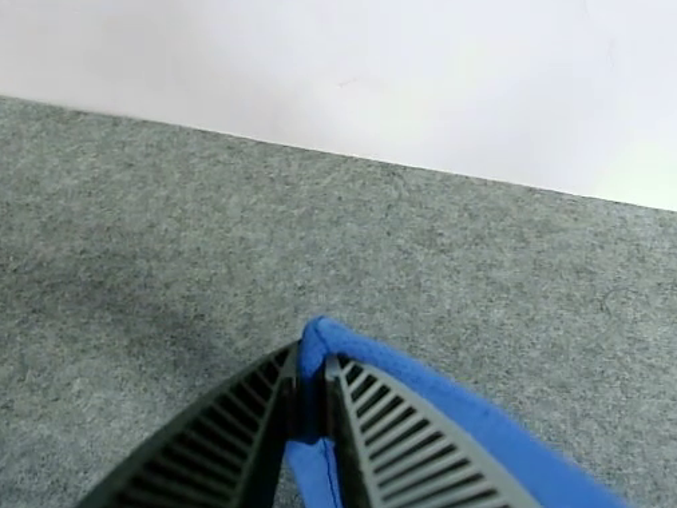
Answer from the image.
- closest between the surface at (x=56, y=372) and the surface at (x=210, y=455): the surface at (x=210, y=455)
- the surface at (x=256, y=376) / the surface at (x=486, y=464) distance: 49 mm
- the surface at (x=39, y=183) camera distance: 406 mm
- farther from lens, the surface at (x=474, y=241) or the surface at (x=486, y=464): the surface at (x=474, y=241)
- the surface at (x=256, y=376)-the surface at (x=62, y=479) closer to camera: the surface at (x=256, y=376)
